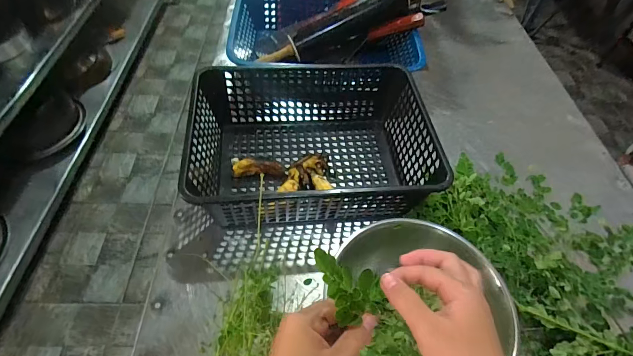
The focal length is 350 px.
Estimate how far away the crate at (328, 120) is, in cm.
57.6
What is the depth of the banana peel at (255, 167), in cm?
57.4
